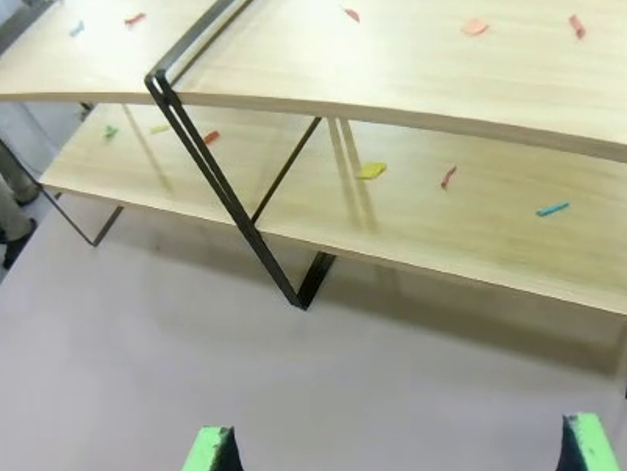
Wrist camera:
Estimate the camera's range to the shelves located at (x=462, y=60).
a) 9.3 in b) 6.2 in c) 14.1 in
c
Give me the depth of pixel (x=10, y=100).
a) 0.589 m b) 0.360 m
a
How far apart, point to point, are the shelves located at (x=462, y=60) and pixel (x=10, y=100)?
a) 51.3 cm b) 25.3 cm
a
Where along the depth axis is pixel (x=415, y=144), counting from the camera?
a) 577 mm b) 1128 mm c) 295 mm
a
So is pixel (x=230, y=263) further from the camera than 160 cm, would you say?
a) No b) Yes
a
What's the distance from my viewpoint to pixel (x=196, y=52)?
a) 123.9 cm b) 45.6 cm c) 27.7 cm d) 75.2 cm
b
